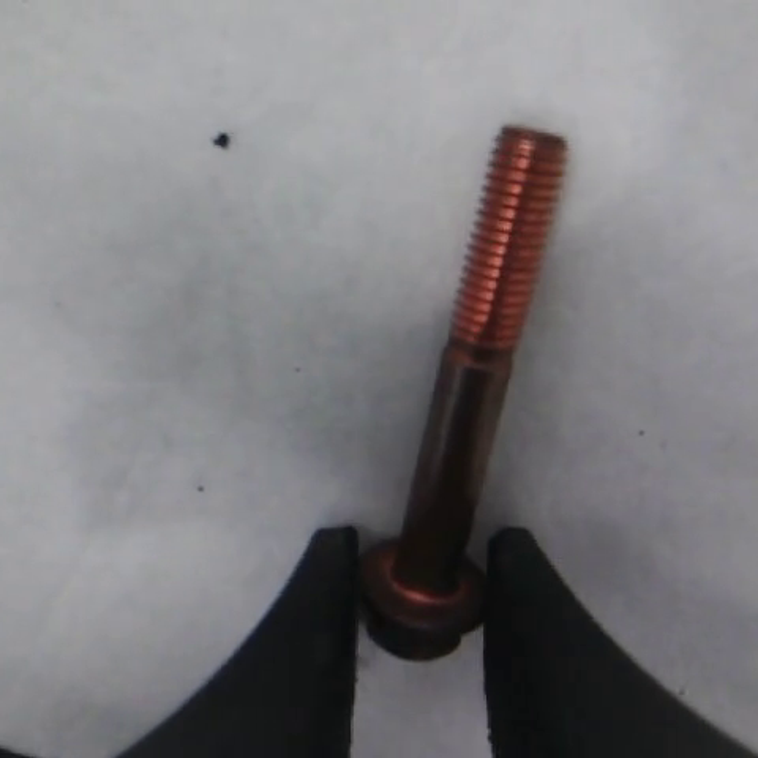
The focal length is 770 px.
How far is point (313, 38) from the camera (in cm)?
9.0
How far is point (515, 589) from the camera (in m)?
0.092
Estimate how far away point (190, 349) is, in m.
0.106
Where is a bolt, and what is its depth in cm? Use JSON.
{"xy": [477, 395], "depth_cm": 9.9}
